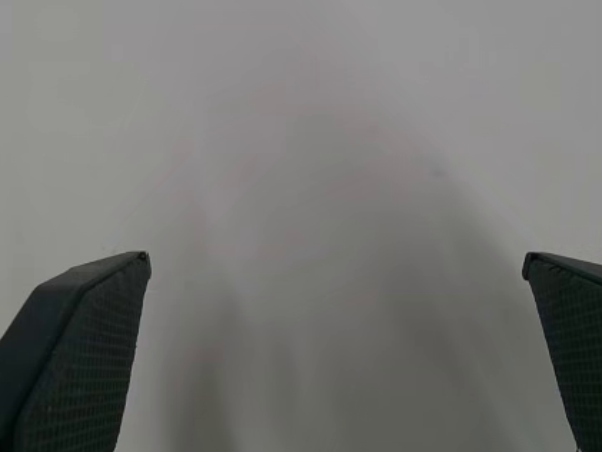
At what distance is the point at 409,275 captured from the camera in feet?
0.472

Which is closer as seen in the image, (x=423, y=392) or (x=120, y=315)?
(x=120, y=315)

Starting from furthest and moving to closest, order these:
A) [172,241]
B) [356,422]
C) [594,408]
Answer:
[172,241] → [356,422] → [594,408]

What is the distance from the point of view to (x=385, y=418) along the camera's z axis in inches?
4.83

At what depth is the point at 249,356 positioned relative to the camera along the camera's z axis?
0.133 m

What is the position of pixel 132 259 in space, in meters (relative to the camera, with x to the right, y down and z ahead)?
(-0.028, 0.006, 0.095)

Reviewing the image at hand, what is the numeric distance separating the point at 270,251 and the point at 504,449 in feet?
0.237

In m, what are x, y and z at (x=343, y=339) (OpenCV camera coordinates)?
(0.010, 0.027, 0.135)

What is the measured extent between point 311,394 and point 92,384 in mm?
64

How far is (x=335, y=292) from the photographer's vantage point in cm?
14.2

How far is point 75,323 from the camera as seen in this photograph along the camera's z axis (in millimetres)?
69

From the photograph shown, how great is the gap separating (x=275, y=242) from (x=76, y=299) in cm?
8.4

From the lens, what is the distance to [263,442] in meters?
0.122

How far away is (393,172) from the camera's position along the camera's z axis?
165 mm

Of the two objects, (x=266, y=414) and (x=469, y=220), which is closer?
(x=266, y=414)

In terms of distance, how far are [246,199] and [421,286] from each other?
0.054 meters

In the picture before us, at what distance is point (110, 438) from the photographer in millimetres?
82

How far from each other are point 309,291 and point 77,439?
3.15 inches

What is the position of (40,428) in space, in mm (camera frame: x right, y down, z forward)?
(-28, 22, 60)

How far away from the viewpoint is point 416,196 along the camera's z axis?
0.159m

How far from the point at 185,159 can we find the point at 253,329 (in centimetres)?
5.9

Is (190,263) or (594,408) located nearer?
(594,408)

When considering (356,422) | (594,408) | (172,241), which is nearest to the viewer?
(594,408)
